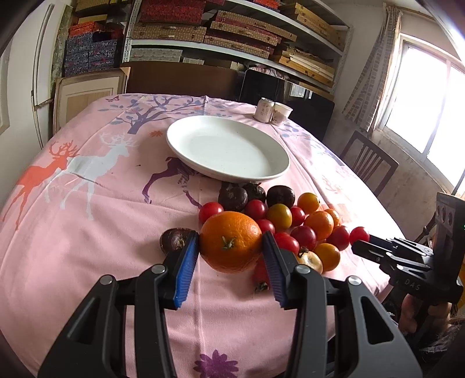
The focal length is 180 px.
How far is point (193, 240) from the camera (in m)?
0.11
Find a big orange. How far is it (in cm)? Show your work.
Pixel: (230, 240)
Edges: (199, 242), (261, 242)
Size in the image = 261 - 199 = 62 px
Actual size: about 4.0 cm
Depth = focal length * actual size / size in the image = 180 * 4.0 / 62 = 11.6 cm
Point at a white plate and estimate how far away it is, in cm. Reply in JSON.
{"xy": [223, 149], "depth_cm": 38.5}
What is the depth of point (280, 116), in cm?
63.4
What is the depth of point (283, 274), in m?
0.07
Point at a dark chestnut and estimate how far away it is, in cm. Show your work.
Pixel: (278, 193)
Edges: (266, 196), (295, 197)
Size in the image = sqrt((295 - 266)^2 + (197 - 196)^2) = 29 px
Actual size: about 4.3 cm
Depth = focal length * actual size / size in the image = 180 * 4.3 / 29 = 26.7 cm
